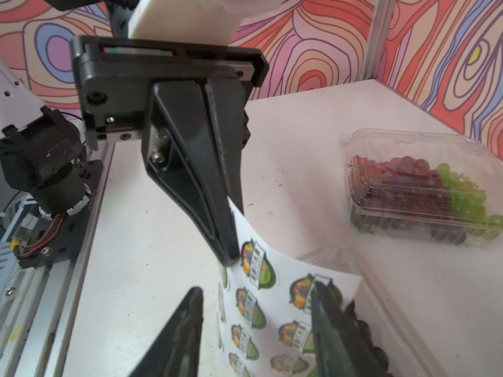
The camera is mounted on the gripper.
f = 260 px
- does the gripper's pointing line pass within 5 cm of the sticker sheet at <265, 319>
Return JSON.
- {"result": true}
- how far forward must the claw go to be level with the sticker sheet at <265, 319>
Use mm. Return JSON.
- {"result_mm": 8}
